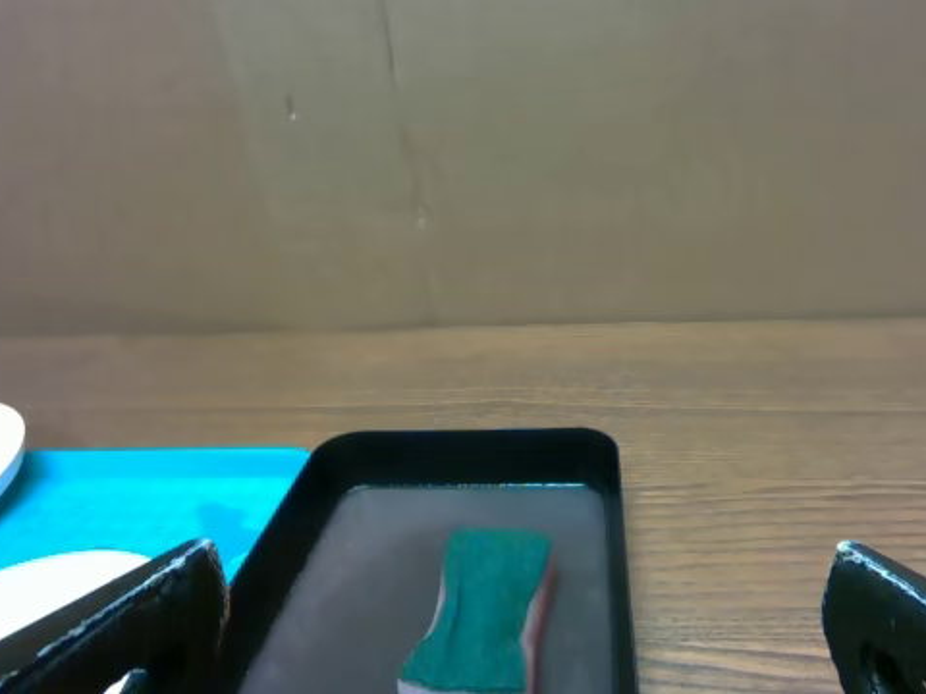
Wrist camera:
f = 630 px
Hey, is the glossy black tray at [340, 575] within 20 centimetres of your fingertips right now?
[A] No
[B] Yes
A

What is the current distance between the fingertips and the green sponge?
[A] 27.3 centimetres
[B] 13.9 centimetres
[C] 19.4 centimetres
C

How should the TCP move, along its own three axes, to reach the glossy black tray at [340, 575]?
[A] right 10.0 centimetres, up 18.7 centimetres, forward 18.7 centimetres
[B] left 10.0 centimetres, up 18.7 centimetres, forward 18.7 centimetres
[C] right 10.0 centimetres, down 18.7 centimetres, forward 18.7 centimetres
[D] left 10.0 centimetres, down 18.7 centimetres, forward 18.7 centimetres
D

